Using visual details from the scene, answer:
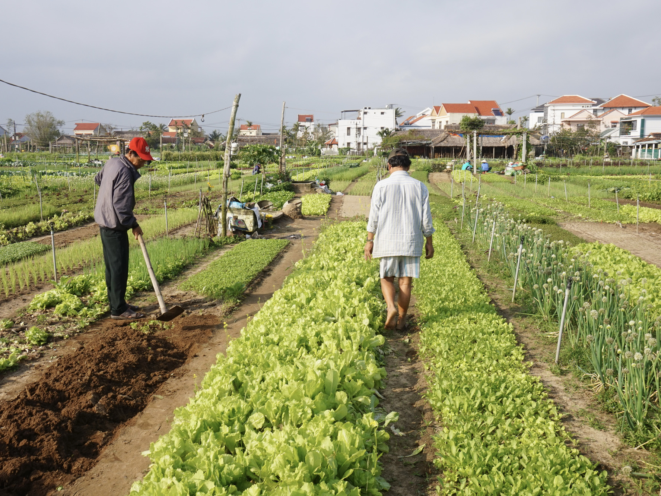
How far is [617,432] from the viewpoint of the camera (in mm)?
3493

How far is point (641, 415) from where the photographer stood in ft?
11.0

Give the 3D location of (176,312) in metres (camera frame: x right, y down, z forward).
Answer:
(-1.84, 0.77, 5.77)

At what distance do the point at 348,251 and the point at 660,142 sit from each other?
47652mm

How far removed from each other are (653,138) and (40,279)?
53.5 metres

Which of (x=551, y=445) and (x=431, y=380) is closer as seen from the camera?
(x=551, y=445)

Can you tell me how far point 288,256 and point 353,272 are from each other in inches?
151

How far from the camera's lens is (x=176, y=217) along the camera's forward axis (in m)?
13.7

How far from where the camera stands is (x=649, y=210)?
14.9 metres

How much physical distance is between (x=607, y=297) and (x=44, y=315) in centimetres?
636

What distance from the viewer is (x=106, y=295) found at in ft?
21.0

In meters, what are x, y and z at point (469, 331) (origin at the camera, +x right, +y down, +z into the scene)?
(1.37, 0.82, 4.86)

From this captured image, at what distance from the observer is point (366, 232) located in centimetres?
969

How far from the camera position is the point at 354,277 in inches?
245

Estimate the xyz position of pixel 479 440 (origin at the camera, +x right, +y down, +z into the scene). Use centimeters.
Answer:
(93, 121, 308)

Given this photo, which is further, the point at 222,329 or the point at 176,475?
the point at 222,329

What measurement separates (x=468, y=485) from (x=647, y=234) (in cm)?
1271

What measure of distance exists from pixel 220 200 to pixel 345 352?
14888 millimetres

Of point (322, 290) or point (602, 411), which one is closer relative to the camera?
point (602, 411)

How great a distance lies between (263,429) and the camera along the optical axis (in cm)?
322

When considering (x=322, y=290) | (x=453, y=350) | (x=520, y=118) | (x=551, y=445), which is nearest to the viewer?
(x=551, y=445)

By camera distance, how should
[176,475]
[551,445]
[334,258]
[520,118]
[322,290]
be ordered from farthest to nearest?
[520,118] > [334,258] > [322,290] > [551,445] > [176,475]

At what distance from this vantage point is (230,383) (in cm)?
346
